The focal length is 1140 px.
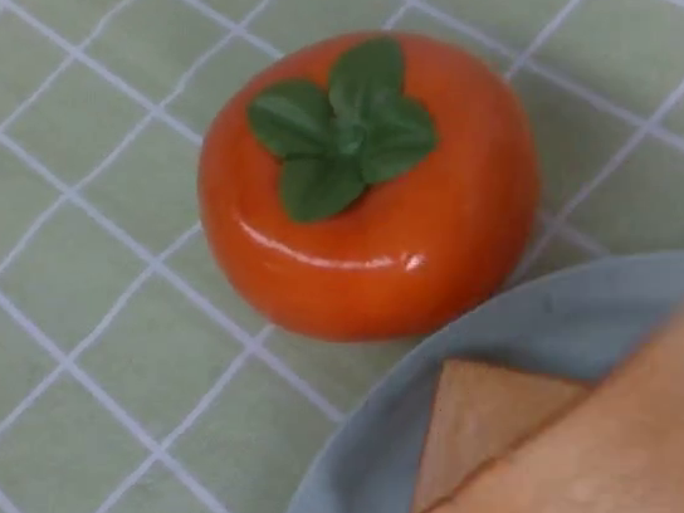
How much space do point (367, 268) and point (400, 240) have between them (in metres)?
0.010

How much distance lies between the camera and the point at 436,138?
276mm

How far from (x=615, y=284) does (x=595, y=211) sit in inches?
1.50

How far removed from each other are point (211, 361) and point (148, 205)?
0.067m

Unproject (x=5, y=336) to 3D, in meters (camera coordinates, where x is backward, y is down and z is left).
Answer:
(-0.368, 0.026, 0.106)

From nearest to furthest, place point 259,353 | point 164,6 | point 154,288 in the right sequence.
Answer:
point 259,353 → point 154,288 → point 164,6

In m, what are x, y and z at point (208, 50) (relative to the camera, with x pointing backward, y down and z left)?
(-0.402, -0.070, 0.046)

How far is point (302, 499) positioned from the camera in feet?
0.888

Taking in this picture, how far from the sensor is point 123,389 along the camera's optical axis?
34.0cm

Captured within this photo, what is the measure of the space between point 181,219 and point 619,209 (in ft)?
0.455

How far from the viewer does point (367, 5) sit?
38.5 cm

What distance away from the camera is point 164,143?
386mm

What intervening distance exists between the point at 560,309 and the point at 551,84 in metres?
0.087

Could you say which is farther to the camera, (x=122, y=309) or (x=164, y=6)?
(x=164, y=6)

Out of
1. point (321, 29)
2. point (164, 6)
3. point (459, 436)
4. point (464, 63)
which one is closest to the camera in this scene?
point (459, 436)

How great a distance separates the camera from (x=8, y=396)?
1.165 feet

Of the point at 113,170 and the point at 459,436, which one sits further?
the point at 113,170

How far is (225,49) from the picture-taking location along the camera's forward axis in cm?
39.9

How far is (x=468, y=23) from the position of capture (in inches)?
14.33

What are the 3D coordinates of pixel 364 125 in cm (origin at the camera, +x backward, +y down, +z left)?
(-28.0, -3.2, -0.5)

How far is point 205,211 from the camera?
299mm

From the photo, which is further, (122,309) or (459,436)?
(122,309)

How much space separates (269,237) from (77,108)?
6.21 inches
